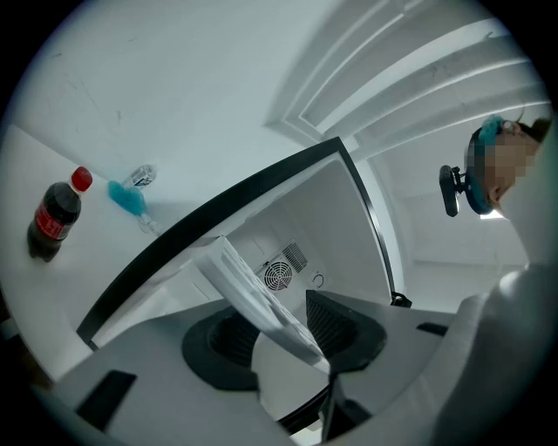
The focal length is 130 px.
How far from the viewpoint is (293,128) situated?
0.804 m

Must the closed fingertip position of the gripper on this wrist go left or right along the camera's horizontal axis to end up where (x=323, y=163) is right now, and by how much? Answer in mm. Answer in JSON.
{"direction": "right", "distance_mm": 47}

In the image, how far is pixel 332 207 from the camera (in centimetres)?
23.8

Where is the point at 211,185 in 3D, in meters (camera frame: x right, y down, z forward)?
(-0.335, -0.196, 0.574)

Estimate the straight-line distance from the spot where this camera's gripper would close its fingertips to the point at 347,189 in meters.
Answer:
0.169

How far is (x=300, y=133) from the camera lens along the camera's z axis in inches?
32.58

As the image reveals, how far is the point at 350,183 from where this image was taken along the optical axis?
18.3 centimetres

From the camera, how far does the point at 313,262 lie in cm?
39.5

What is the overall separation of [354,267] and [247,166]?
0.659 meters

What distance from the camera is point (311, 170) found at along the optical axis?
5.99 inches

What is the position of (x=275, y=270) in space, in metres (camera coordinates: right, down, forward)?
(-0.014, 0.120, 0.341)

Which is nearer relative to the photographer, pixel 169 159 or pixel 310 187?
pixel 310 187

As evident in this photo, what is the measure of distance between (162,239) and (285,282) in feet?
1.063

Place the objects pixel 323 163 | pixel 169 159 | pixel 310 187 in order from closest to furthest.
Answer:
pixel 323 163
pixel 310 187
pixel 169 159

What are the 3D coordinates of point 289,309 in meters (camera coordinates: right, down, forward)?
(0.023, 0.254, 0.358)

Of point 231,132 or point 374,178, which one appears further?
point 374,178

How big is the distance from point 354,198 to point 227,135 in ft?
2.405

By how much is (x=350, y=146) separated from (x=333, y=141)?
1.287 metres

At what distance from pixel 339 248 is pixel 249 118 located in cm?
77.8

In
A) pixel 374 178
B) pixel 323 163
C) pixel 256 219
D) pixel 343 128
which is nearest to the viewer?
pixel 323 163

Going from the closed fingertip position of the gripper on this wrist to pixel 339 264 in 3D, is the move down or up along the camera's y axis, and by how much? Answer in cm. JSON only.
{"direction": "down", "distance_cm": 5.4}

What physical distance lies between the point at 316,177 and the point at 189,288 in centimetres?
36.6

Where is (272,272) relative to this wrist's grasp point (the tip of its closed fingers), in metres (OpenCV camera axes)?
(-0.031, 0.070, 0.226)

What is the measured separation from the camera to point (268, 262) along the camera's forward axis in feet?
1.107

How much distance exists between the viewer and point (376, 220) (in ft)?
0.669

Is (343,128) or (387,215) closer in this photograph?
(343,128)

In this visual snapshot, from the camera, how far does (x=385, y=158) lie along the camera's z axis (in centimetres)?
134.0
